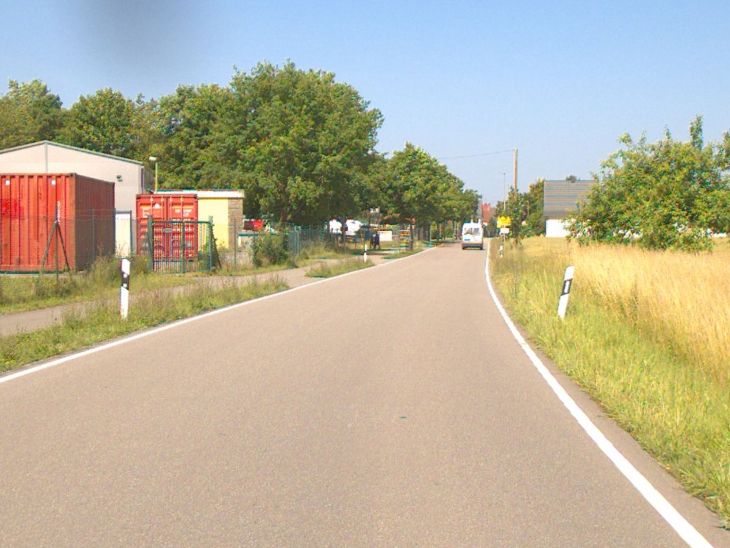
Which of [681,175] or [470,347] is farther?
[681,175]

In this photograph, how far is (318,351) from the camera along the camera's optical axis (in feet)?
51.4

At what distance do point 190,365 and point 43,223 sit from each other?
1987cm

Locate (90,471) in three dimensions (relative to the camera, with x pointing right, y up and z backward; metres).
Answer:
(-1.76, -1.20, -7.63)

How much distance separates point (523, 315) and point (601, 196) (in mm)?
23768

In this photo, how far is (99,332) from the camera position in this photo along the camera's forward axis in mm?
17771

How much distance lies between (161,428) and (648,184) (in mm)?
35048

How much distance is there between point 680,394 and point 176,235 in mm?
38402

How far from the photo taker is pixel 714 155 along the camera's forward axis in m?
42.9

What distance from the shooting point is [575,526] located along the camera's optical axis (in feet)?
20.9

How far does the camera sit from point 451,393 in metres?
11.6

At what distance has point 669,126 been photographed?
43.7 m

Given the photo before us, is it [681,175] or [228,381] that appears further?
[681,175]

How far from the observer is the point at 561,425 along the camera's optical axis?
31.6ft

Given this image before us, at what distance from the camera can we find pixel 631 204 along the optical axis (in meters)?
42.3

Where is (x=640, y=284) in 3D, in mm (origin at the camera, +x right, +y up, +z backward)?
(4650, -169, -20078)

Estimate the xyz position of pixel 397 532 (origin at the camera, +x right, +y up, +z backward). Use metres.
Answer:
(0.17, -1.26, -6.11)

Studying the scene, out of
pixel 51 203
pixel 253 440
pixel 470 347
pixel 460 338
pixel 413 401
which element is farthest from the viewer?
pixel 51 203

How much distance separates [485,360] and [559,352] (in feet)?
2.99

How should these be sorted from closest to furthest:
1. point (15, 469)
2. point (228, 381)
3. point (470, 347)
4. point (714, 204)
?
point (15, 469) < point (228, 381) < point (470, 347) < point (714, 204)

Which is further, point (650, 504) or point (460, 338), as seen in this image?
point (460, 338)

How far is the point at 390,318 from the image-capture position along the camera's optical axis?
22.0 m

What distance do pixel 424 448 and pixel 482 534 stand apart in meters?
2.40
